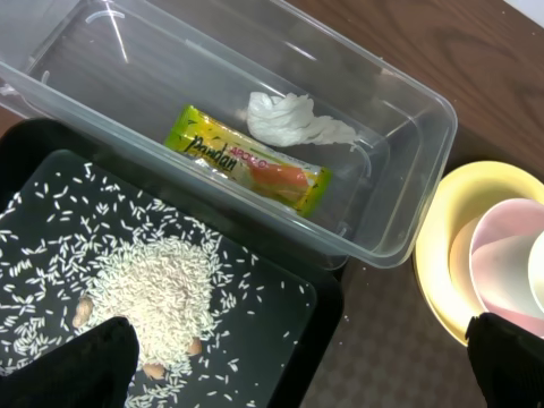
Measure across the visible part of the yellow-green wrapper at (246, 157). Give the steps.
Physical size ≈ 13.3 cm
Edge pixels: (177, 122), (321, 196)
Size in pixels = sqrt((321 - 177)^2 + (196 - 122)^2) = 162 px
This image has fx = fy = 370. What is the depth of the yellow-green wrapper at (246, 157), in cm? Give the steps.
Depth = focal length * physical size / size in pixels = 370 * 13.3 / 162 = 30.4 cm
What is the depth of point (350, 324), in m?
0.319
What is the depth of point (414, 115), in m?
0.284
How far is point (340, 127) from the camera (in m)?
0.324
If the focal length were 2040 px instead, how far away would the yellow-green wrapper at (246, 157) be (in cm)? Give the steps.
Depth = focal length * physical size / size in pixels = 2040 * 13.3 / 162 = 167.5 cm
